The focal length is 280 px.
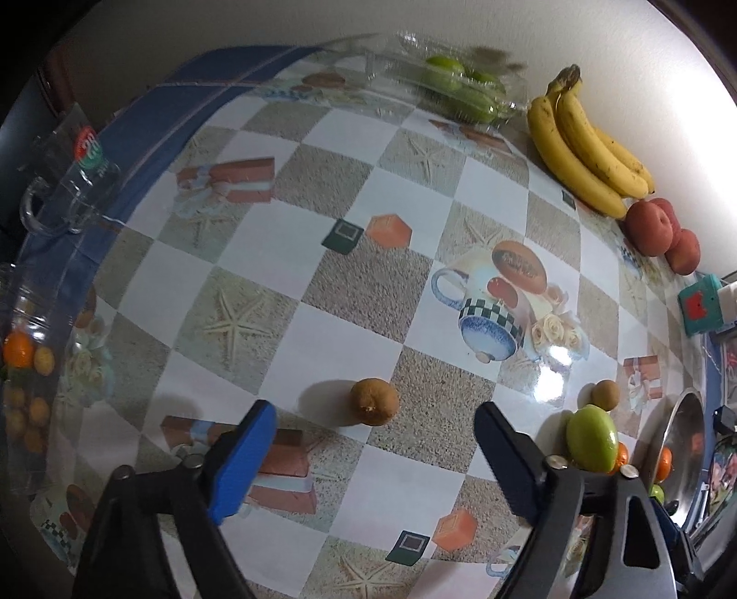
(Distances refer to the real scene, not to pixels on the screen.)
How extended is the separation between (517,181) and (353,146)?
0.512 ft

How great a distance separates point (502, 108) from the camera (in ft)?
0.68

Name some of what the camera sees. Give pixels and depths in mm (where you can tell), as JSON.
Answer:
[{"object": "green fruit", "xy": [592, 438], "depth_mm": 136}, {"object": "steel bowl", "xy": [677, 443]}, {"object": "checked tablecloth", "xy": [350, 295], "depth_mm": 172}, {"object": "small brown fruit", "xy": [374, 401], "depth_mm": 136}]

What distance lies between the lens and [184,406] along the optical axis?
140mm

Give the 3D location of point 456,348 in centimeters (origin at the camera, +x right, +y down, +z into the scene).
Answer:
(5.2, 1.5, 17.3)

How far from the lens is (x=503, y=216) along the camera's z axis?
206 mm

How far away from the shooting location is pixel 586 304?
0.651 ft

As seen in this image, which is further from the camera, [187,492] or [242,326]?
[242,326]

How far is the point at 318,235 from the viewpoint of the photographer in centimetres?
17.9

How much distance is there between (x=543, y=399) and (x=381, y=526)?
0.14 m

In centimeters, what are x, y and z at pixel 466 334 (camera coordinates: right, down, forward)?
(6.0, 0.7, 17.6)

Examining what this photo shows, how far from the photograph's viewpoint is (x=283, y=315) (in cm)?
16.3

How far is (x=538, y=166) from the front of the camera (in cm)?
24.0

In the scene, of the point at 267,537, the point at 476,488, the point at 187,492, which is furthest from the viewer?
the point at 476,488

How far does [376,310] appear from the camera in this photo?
0.17 meters

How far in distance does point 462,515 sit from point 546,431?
8.4 cm

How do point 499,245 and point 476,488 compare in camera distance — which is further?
point 499,245

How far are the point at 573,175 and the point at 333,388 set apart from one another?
31.6 cm
